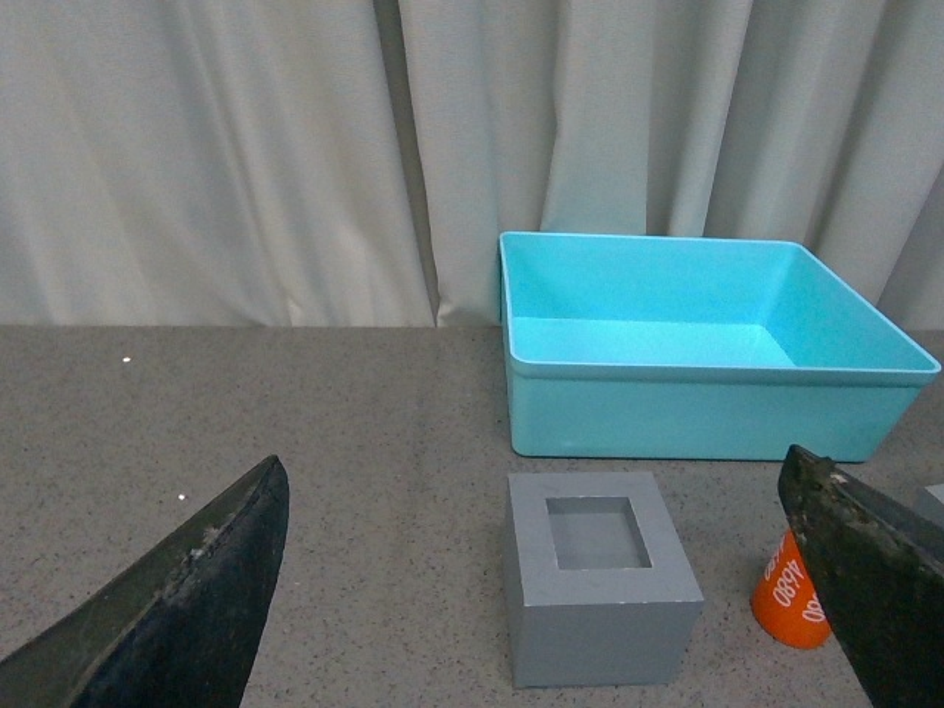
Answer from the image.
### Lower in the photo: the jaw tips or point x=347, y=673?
Point x=347, y=673.

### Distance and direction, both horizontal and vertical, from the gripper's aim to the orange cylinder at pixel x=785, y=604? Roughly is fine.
174mm to the right, then 226mm down.

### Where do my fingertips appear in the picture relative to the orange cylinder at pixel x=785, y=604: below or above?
Above.

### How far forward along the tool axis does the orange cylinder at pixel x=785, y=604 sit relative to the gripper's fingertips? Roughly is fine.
146mm.

